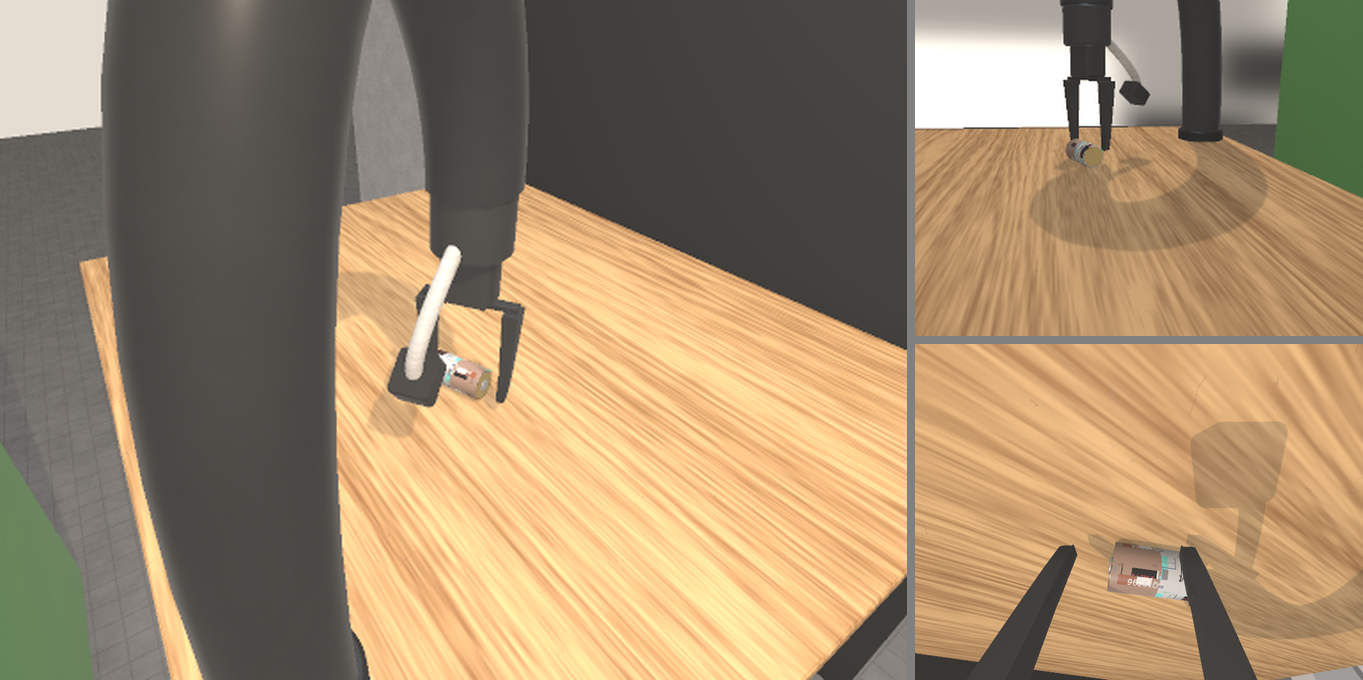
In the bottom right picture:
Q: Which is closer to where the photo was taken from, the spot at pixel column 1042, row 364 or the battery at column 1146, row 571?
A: the spot at pixel column 1042, row 364
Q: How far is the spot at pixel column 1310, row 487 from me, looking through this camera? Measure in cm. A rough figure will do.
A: 10 centimeters
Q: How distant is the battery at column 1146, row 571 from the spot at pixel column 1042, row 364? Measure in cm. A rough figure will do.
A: 11 centimeters
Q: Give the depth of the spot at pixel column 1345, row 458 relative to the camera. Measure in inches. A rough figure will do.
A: 3 inches
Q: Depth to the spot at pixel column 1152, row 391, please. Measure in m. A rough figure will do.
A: 0.07 meters
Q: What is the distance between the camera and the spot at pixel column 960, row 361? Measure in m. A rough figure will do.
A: 0.07 meters
